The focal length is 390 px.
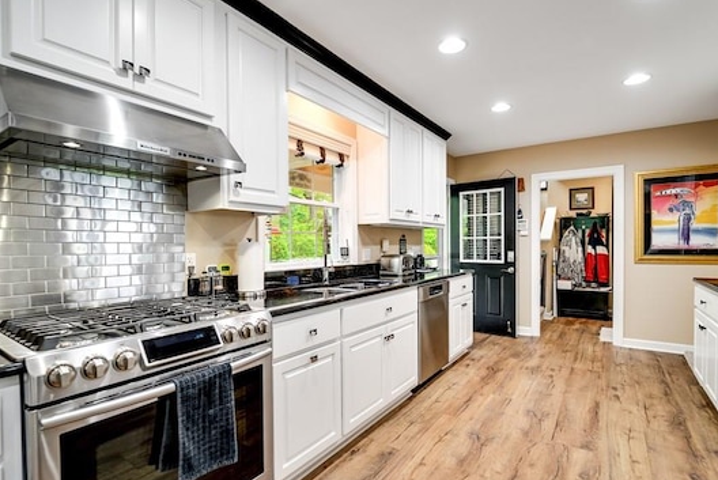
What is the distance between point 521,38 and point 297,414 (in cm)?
253

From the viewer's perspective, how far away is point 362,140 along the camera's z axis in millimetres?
3432

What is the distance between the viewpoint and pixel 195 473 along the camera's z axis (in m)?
1.36

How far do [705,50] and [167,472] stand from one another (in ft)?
12.4

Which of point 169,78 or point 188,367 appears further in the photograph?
point 169,78

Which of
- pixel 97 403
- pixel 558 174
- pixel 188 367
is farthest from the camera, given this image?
pixel 558 174

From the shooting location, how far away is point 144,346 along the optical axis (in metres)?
1.27

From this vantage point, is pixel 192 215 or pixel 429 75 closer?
pixel 192 215

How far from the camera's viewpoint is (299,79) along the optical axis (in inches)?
94.3

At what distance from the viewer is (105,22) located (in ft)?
4.95

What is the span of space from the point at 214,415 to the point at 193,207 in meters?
1.10

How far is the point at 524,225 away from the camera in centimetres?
498

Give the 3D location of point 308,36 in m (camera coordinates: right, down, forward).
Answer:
(-0.31, -1.23, 2.39)

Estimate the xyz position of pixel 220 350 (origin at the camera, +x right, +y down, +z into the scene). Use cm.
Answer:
(-53, 42, 151)

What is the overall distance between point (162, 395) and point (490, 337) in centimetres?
443

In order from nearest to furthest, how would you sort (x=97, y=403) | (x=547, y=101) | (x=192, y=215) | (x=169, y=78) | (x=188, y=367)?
(x=97, y=403) < (x=188, y=367) < (x=169, y=78) < (x=192, y=215) < (x=547, y=101)

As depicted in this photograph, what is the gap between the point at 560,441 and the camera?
2.38 meters

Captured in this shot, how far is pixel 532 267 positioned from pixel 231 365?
14.2 ft

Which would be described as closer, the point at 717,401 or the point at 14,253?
the point at 14,253

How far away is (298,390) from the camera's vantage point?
1.93 metres

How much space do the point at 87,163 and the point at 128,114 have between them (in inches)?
15.5

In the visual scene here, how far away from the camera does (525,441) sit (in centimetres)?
239

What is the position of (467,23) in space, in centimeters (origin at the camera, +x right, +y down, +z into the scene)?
(63, -126, 227)
